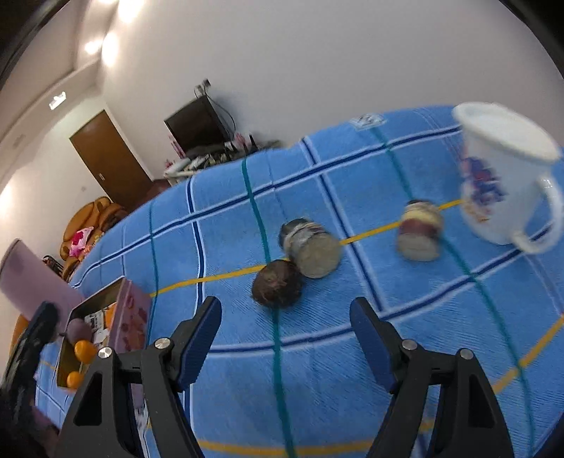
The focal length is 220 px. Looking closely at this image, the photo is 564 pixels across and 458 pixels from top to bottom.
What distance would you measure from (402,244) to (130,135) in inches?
166.26

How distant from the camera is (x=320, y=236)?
0.503 feet

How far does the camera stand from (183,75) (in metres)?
1.25

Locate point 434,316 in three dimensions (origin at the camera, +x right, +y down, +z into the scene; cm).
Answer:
(9.9, 4.9, 11.3)

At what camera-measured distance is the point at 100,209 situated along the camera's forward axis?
2.51 m

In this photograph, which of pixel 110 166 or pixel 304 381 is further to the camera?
pixel 110 166

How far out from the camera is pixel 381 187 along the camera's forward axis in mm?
191

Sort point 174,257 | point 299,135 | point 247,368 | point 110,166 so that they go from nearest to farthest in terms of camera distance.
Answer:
1. point 247,368
2. point 174,257
3. point 299,135
4. point 110,166

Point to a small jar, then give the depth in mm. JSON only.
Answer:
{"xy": [312, 252], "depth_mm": 155}

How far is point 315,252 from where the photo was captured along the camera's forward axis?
156 mm

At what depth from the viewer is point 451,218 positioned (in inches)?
6.15

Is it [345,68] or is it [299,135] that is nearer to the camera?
[345,68]

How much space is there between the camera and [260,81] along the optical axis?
105.5cm

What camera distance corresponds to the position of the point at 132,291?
0.661 feet

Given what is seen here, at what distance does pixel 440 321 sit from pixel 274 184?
19.3 cm

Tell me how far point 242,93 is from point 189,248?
1.41m

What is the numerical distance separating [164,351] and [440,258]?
185 millimetres

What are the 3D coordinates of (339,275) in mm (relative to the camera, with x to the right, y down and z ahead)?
(43, 25, 165)

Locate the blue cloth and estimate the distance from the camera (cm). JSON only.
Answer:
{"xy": [329, 382], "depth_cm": 11.2}

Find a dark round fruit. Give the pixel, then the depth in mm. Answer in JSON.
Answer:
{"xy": [279, 288], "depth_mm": 151}

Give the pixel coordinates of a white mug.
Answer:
(508, 176)
